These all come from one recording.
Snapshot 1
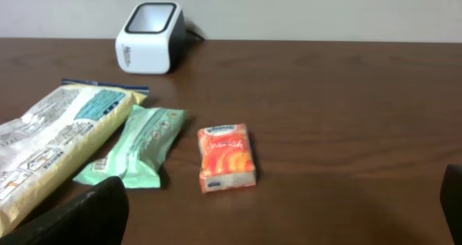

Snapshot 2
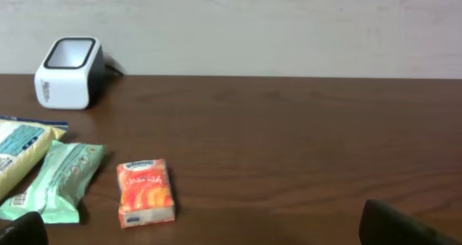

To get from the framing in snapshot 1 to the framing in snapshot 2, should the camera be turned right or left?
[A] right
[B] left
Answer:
A
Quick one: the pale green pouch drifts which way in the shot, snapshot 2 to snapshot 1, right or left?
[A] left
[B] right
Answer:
B
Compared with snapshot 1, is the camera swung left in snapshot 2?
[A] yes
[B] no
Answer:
B
